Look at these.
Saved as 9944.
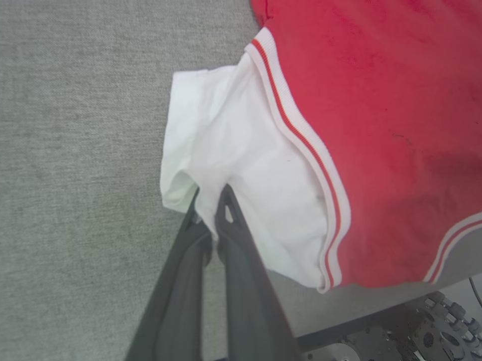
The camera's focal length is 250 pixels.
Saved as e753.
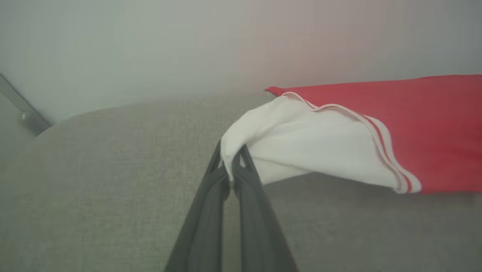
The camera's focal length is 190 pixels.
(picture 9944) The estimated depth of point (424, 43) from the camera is 7.2 in.
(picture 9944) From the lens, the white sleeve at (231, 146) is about 5.2 in away.
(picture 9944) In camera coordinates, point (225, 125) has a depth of 5.2 in.
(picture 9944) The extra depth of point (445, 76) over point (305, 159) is 1.6 in.
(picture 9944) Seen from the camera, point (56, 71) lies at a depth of 4.5 in.
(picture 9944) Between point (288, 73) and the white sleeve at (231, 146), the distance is 2.3 in.
